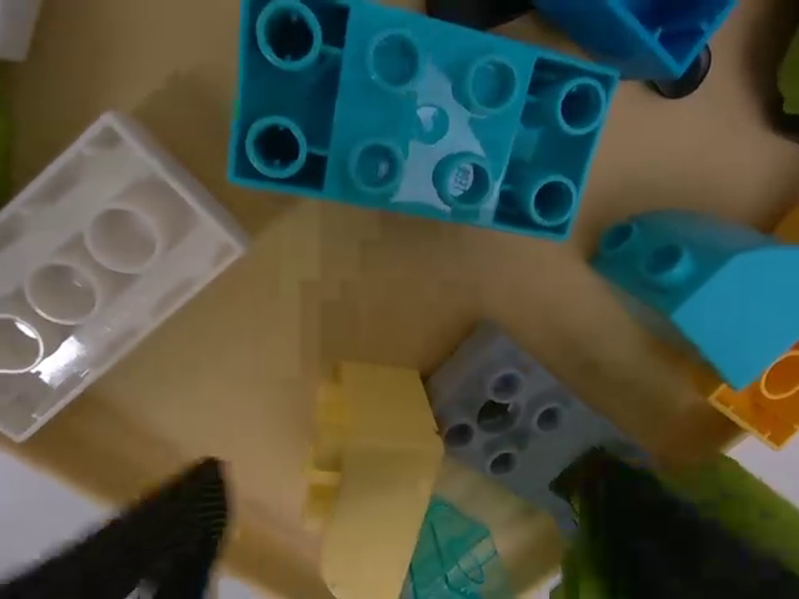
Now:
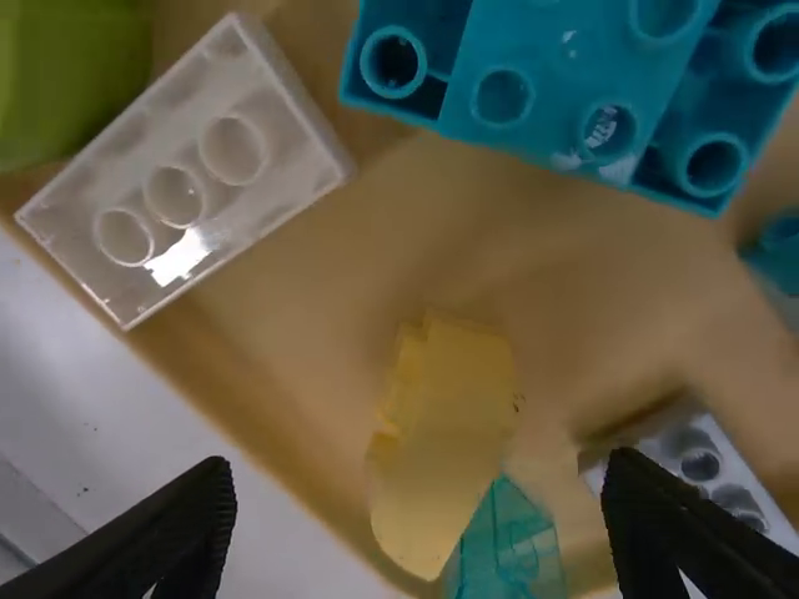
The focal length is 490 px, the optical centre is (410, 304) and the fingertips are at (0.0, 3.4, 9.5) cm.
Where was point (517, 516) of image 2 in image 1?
[455, 533]
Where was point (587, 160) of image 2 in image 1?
[454, 206]
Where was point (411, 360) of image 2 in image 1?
[330, 404]
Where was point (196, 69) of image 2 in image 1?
[75, 166]
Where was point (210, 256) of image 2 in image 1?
[109, 346]
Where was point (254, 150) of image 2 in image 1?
[145, 235]
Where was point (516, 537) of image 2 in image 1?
[458, 553]
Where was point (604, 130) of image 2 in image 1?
[464, 181]
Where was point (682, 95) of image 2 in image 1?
[521, 148]
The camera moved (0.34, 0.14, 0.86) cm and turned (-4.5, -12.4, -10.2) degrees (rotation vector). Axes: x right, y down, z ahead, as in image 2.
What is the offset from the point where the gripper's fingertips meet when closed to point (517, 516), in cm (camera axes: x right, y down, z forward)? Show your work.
Same point in image 1: (455, 533)
Lens distortion: small
With the camera's turn undone = (455, 533) rotated by (4.5, 12.4, 10.2) degrees = (523, 508)
Parallax in y = 508 − 516 = -8 px, too small to triangulate
Estimated depth ≈ 13.5 cm
Right of the camera = (x − centre x) × depth ÷ focal length = (517 − 410) × 13.5 ÷ 490 = 2.9 cm
Down from the camera = (y − centre y) × depth ÷ focal length = (516 − 304) × 13.5 ÷ 490 = 5.8 cm
From the fingertips = (right, down, depth) − fingertips = (2.9, 5.8, 13.5) − (0.0, 3.4, 9.5) = (2.9, 2.4, 4.0) cm
Would closing now pinch that exact spot? no
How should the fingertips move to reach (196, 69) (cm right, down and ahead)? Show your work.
Same point in image 1: (75, 166)
Lens distortion: small
With the camera's turn undone = (75, 166) rotated by (4.5, 12.4, 10.2) degrees = (234, 97)
Parallax in x = 234 − 196 = 38 px
Pixels from centre = 234 − 410 = -176 px
Depth = (focal length × move right − pixels from centre × move ahead) ÷ parallax = (490 × 0.34 − (-176) × 0.86) ÷ 38 = (166.6 − (-151.36)) ÷ 38 = 317.96 ÷ 38 = 8.4 cm
Right of the camera = (x − centre x) × depth ÷ focal length = (196 − 410) × 8.4 ÷ 490 = -3.7 cm
Down from the camera = (y − centre y) × depth ÷ focal length = (69 − 304) × 8.4 ÷ 490 = -4.0 cm
From the fingertips = (right, down, depth) − fingertips = (-3.7, -4.0, 8.4) − (0.0, 3.4, 9.5) = (-3.7, -7.4, -1.1) cm
Would closing now pinch that exact spot? no
